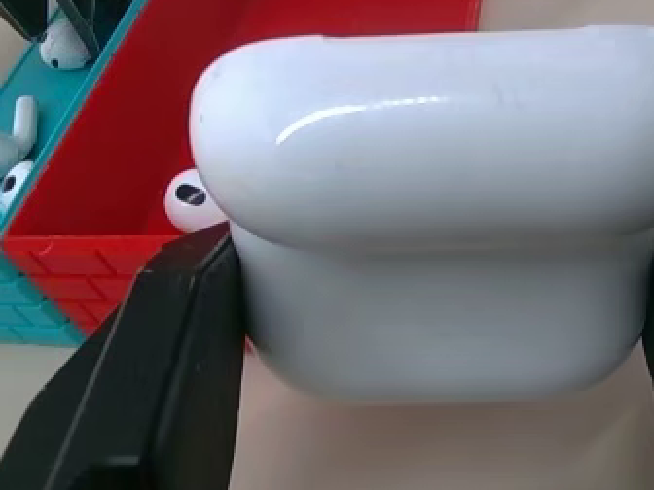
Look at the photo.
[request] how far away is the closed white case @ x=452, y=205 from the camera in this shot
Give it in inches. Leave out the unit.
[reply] 2.8
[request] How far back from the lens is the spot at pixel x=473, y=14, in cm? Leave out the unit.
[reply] 18.8
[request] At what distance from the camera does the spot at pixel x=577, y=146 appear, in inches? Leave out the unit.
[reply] 2.7
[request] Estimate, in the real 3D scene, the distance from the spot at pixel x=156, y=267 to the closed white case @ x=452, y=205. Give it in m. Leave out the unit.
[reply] 0.033
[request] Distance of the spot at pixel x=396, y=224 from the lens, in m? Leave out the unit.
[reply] 0.073
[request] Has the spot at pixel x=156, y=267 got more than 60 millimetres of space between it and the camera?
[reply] yes
